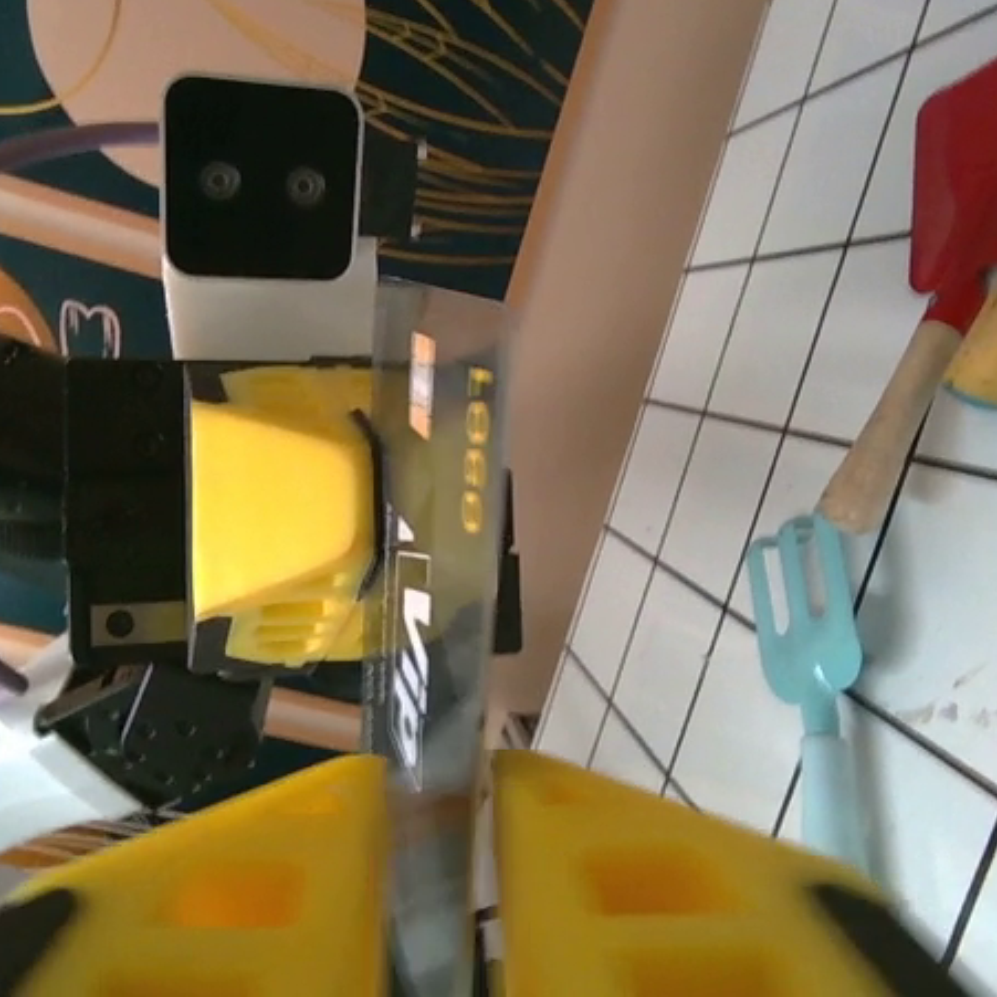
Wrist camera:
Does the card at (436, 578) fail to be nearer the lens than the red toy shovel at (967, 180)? no
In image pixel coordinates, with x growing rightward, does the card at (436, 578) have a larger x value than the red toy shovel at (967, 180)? no
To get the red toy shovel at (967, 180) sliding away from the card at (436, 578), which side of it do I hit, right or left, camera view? left
